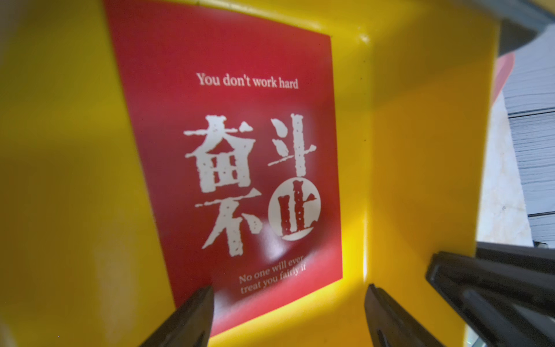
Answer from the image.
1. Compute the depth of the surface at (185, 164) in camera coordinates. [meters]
I'd say 0.082 m.
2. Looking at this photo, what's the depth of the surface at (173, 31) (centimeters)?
Depth: 7.5 cm.
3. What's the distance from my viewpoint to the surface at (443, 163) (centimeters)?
Around 8.7 cm.
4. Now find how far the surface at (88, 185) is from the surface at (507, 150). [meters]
Straight line: 0.593 m.
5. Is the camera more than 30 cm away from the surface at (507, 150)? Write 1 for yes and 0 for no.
1
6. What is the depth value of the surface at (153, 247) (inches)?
3.2 in from the camera.
